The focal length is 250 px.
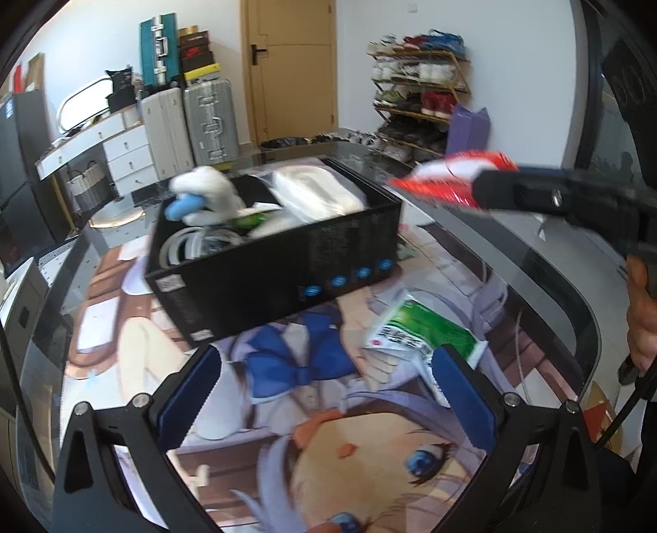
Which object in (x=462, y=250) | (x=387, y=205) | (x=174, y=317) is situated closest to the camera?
(x=174, y=317)

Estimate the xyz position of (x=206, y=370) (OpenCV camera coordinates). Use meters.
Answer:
(-0.049, 0.040, 0.089)

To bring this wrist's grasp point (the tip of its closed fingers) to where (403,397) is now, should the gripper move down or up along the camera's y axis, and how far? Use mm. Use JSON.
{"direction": "down", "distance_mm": 43}

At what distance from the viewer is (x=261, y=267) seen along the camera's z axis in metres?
0.150

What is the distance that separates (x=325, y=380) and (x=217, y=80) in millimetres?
1896

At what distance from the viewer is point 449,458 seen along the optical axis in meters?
0.104

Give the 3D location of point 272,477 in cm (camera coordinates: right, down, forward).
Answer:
(-3.0, 11.3, 10.2)

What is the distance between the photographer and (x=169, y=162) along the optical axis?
55.99 inches

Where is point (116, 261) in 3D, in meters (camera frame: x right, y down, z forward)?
(-0.275, -0.014, 0.244)

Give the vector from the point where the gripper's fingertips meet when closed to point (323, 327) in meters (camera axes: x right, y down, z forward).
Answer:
(-0.002, 0.005, 0.051)

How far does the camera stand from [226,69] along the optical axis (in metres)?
1.489

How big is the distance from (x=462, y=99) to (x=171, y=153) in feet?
6.406

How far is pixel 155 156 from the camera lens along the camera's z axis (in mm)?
1328

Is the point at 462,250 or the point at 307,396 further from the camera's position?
the point at 462,250

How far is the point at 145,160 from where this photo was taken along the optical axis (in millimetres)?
1312

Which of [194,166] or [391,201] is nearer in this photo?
[391,201]

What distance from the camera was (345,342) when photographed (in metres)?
0.171

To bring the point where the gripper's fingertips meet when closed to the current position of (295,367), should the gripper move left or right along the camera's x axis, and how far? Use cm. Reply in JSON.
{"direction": "left", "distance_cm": 2.1}

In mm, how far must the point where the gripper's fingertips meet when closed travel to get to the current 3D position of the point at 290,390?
47

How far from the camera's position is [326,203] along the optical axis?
0.174m

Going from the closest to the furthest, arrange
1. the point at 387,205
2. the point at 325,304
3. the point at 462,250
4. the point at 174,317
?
the point at 174,317, the point at 387,205, the point at 325,304, the point at 462,250

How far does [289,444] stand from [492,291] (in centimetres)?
21.3

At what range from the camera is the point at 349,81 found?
1902 millimetres

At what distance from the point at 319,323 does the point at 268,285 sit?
49mm

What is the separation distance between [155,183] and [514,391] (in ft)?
2.283

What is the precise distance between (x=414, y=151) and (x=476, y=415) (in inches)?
72.57
